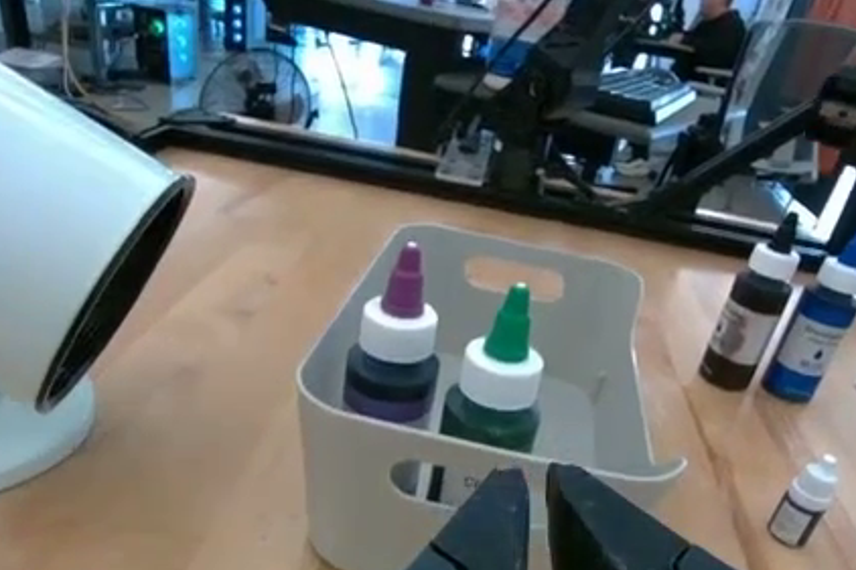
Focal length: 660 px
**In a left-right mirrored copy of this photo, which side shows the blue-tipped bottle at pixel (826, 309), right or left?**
left

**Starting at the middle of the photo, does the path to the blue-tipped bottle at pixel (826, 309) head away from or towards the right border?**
towards

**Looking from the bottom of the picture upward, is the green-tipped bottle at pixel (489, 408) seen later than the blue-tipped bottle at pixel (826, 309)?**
no

